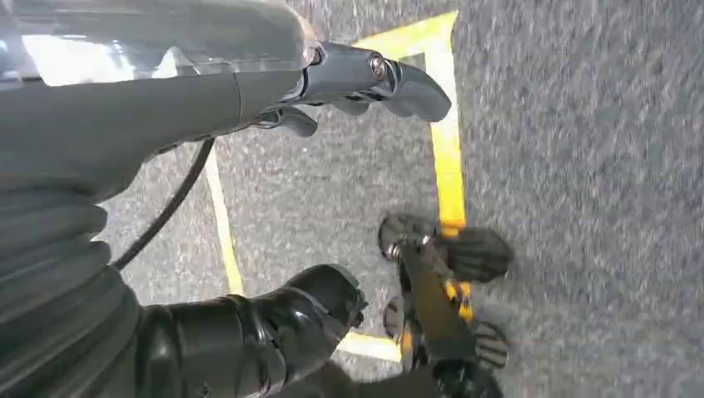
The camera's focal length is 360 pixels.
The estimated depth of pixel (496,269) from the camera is 627 mm.
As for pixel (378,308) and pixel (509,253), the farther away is pixel (378,308).
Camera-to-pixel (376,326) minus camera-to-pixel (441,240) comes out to 141 mm.
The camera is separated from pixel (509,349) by 668 mm.
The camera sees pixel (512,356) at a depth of 670 mm.
